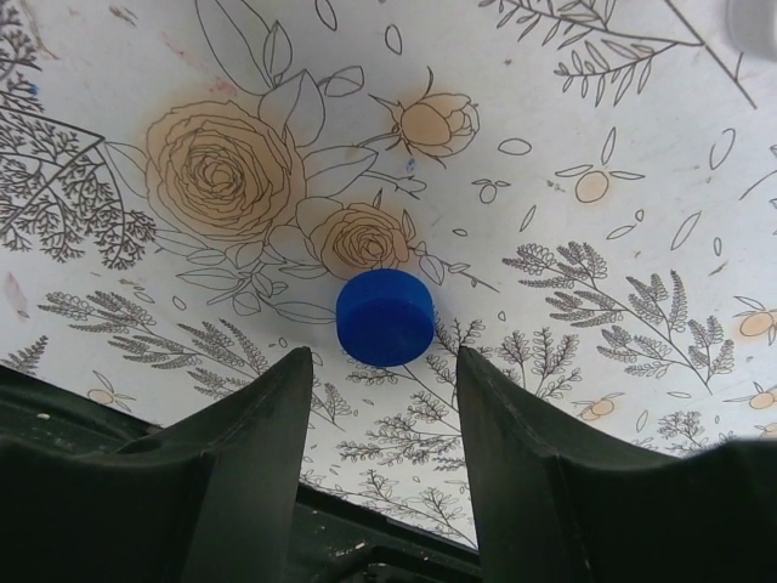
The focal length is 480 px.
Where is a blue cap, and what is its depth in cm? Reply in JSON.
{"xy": [386, 318], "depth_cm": 13.8}
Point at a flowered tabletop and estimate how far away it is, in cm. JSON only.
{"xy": [583, 109], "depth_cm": 11.6}
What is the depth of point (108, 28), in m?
0.10
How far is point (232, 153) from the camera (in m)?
0.12
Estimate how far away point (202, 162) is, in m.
0.12
